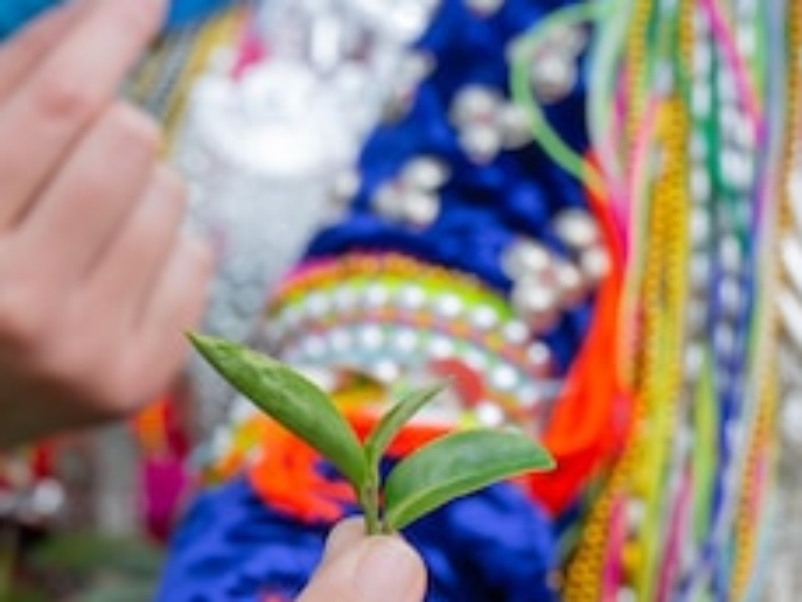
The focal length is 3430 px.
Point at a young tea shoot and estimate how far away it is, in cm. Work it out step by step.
Pixel: (365, 456)
Edge pixels: (194, 348), (548, 467)
Size in pixels = √((548 − 194)² + (467 − 348)²) = 373 px
Actual size ≈ 6.9 cm
Depth = focal length × actual size ÷ size in pixels = 3430 × 6.9 ÷ 373 = 63.5 cm
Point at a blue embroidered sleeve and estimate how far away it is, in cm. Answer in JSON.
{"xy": [362, 327], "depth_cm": 82.8}
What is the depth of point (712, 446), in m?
0.824
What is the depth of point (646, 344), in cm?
82.6
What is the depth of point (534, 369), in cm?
82.5
